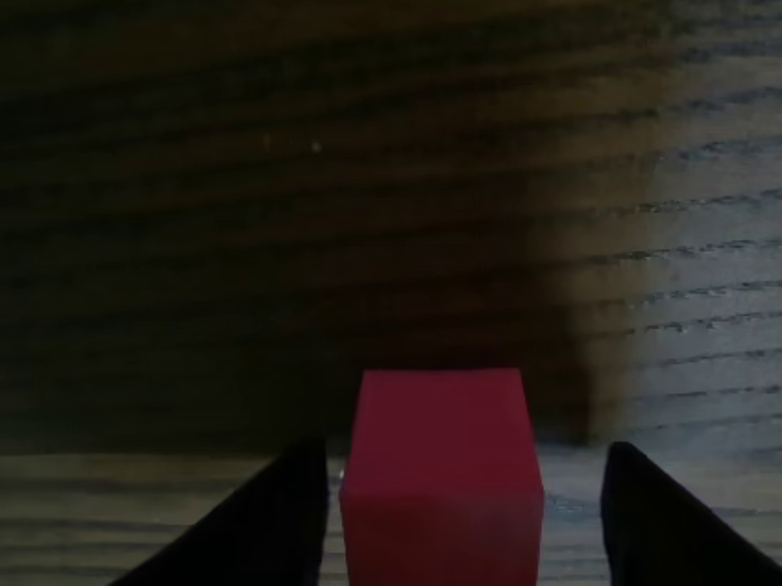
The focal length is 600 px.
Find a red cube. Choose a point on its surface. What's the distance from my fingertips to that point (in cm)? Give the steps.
Where the fingertips would meet: pixel (458, 476), depth ≈ 9.6 cm
Red cube: pixel (442, 487), depth ≈ 7.3 cm
Ahead = object depth − fingertip depth = 7.3 − 9.6 = -2.3 cm
Right of the fingertips ≈ -0.2 cm
Down from the fingertips ≈ -0.7 cm
Straight-line distance = √(ahead² + right² + down²) = √((-2.3)² + (-0.2)² + (-0.7)²) = 2.4 cm
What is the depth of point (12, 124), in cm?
7.9
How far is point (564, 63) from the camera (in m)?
0.078
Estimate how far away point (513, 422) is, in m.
0.085
